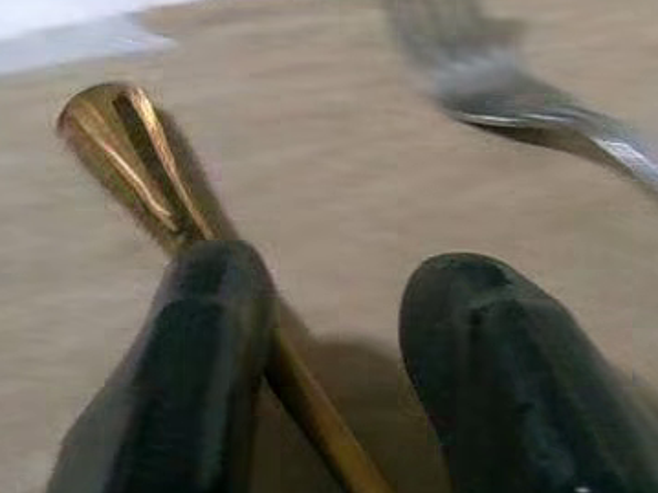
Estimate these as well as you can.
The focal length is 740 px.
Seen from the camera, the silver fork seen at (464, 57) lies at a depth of 0.172m.
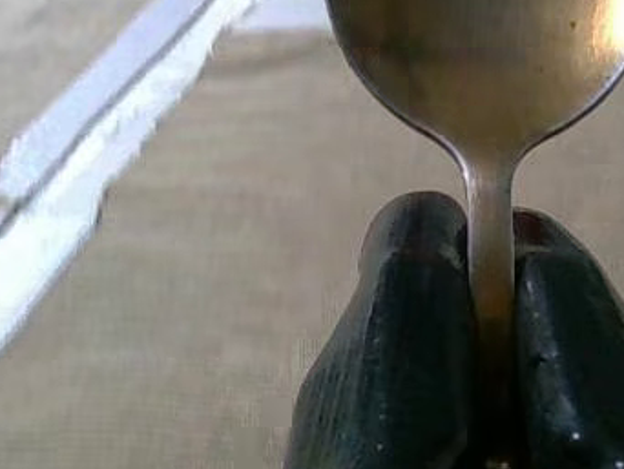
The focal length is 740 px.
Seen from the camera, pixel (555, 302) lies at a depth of 0.071m.
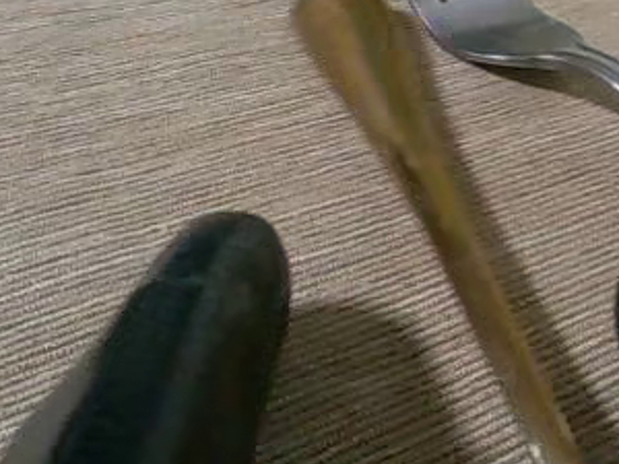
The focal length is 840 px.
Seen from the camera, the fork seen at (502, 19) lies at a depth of 0.155m.
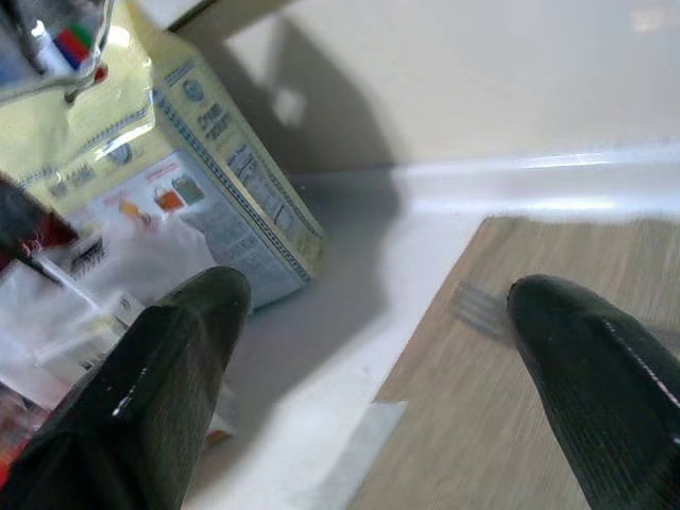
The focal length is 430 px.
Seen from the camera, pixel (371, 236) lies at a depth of 0.362m.
